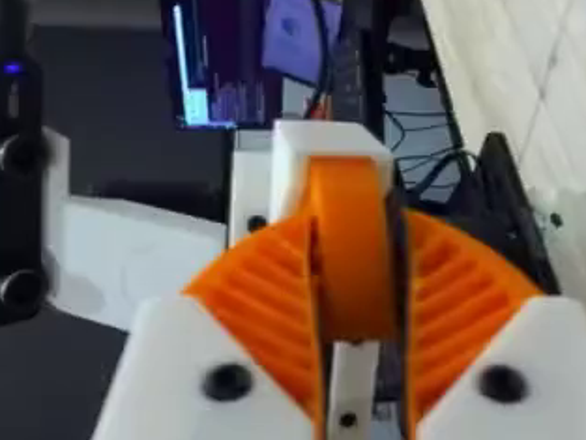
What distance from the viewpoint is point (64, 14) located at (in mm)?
3487

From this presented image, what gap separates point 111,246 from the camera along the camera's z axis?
31.7cm

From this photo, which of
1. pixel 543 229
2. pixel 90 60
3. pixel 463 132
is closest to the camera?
pixel 543 229

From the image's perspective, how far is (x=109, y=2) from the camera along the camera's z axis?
351.9cm

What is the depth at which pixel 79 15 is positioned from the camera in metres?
3.502

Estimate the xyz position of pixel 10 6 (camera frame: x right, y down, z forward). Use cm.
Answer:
(-11.3, -8.6, 28.3)

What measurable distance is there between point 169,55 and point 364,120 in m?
1.476

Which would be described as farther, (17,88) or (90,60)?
(90,60)

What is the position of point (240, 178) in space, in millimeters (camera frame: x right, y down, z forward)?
(-20, -16, 267)

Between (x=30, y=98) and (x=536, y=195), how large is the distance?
1.023 ft

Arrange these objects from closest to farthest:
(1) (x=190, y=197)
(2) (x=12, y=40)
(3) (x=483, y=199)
(2) (x=12, y=40), (1) (x=190, y=197), (3) (x=483, y=199)

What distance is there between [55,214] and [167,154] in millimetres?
2662

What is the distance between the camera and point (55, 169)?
0.318 m

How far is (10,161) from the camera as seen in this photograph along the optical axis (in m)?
0.294

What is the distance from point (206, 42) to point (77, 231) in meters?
1.935

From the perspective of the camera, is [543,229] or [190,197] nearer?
[190,197]

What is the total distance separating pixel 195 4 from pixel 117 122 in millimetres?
1079

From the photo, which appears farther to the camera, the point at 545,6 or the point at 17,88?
the point at 545,6

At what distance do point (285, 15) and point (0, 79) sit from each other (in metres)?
1.828

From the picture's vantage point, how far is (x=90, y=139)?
2945 millimetres

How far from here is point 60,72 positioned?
125.84 inches

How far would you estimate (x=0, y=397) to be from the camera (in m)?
2.157

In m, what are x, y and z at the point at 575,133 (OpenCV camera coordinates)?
(0.167, -0.051, 0.390)
